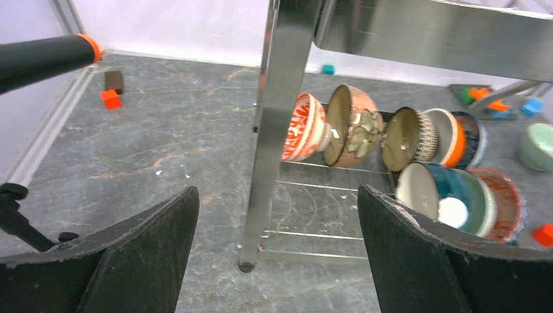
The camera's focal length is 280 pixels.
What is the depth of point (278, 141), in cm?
19.3
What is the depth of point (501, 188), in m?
0.364
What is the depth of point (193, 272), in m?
0.379
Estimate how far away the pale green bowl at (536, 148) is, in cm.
59.7
